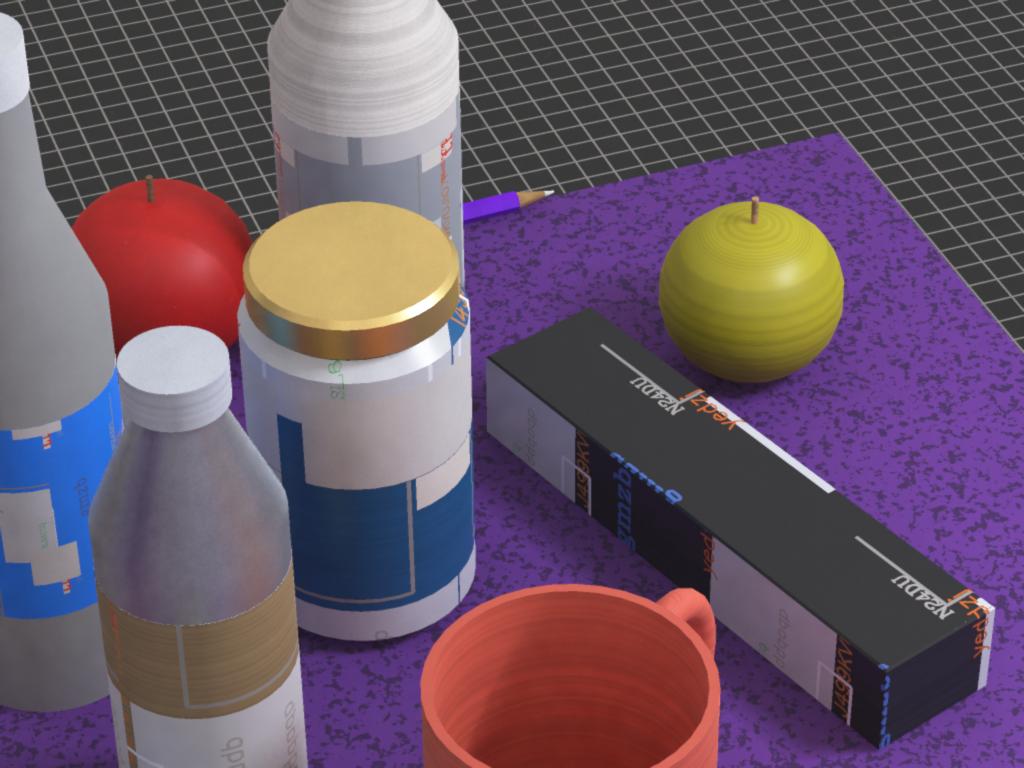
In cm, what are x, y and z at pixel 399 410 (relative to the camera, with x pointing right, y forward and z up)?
(-3.4, 91.9, -0.8)

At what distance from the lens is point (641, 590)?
1000 millimetres

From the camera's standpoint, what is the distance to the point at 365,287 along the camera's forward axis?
913 mm

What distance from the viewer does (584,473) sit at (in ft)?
3.350

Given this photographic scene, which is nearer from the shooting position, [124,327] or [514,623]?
[514,623]

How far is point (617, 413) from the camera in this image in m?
1.018

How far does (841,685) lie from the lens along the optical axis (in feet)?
3.094

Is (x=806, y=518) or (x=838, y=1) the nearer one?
(x=806, y=518)

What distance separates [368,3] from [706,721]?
11.88 inches

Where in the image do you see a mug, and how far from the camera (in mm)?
[574,682], 887 mm

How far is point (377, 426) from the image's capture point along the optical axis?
92.0 centimetres

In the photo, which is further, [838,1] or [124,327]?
[838,1]

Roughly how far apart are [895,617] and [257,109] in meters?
1.583

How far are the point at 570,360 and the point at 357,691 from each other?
148mm

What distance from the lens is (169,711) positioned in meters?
0.856

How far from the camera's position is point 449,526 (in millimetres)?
963

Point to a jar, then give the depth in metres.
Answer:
[364,413], 0.916 metres

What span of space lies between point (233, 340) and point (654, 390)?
15.8cm

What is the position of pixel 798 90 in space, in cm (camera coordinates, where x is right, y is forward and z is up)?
(23.4, 247.3, 24.0)
